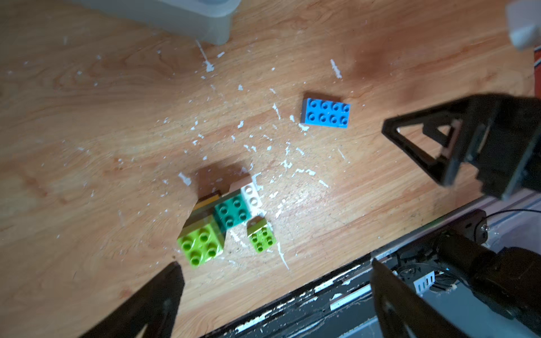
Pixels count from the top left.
How much do I need to move up or down, in my own frame, to center the gripper on the blue brick at (322, 113)?
[A] down by 2.9 cm [B] up by 2.9 cm
=> B
Tell me the along-axis distance from the gripper's tips to the lime brick at (260, 233).
[A] 13.5 cm [B] 19.3 cm
=> A
Distance from the jaw tips to the blue brick at (322, 113) along the approach axis?
[A] 19.6 cm [B] 6.6 cm [C] 13.6 cm [D] 9.5 cm
=> A
Give me the side offset to the blue brick at (322, 113), measured from the fingertips.
[A] right by 6.6 cm [B] left by 6.6 cm
=> A
